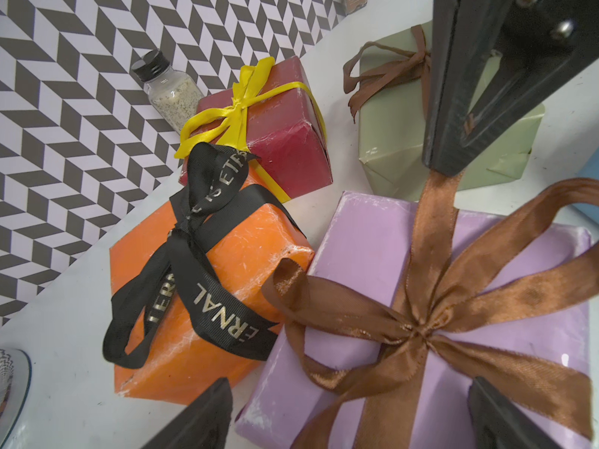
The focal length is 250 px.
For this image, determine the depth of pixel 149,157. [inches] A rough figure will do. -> 17 in from the camera.
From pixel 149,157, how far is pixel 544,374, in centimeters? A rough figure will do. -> It's about 49 cm.
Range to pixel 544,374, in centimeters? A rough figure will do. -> 8 cm.
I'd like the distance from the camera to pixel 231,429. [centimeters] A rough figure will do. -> Depth: 19 cm.
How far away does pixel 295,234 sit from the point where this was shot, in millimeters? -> About 174 mm.
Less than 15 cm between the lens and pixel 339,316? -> yes
